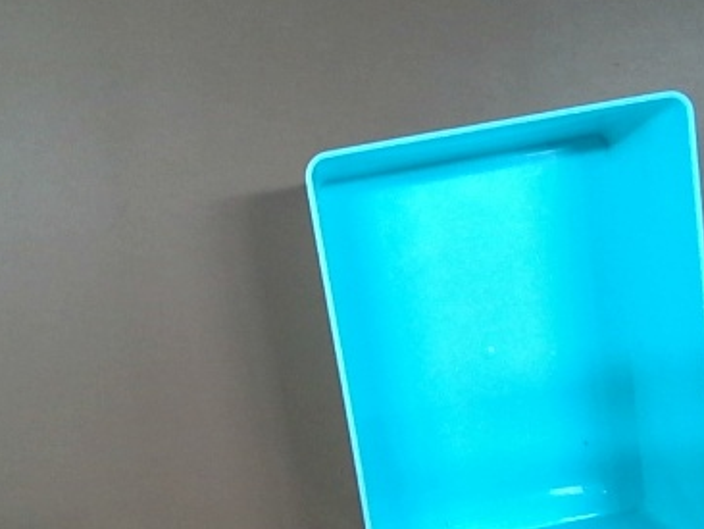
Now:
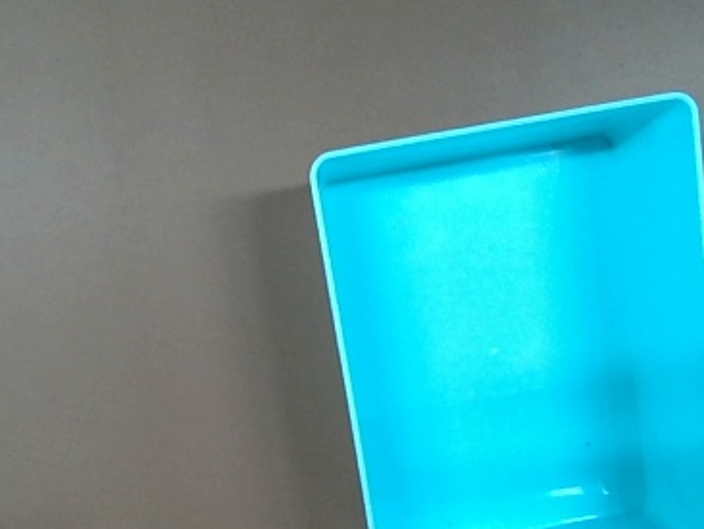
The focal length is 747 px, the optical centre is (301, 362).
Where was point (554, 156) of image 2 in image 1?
[551, 155]
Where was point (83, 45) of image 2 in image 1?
[79, 46]
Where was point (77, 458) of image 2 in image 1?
[75, 459]
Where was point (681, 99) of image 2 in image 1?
[677, 97]
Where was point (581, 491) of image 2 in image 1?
[580, 490]
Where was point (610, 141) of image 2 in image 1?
[606, 140]
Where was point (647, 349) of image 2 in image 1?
[644, 347]
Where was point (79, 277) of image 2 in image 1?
[76, 279]
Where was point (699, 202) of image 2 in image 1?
[694, 201]
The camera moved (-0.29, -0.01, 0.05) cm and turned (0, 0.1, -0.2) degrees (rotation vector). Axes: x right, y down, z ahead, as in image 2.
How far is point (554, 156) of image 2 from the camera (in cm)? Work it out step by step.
Match in image 1: (551, 155)
Lens distortion: small
Corrected for the turn = (551, 155) rotated by (0, -0.1, 0.2) degrees = (550, 156)
Shift in x = 550 − 554 = -4 px, too small to triangulate
Estimated depth ≈ 55.5 cm
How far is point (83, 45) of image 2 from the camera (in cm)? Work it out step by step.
Match in image 1: (79, 46)
Lens distortion: small
Corrected for the turn = (79, 46) rotated by (0, -0.1, 0.2) degrees = (79, 45)
Shift in x = 79 − 83 = -4 px, too small to triangulate
Estimated depth ≈ 53.8 cm
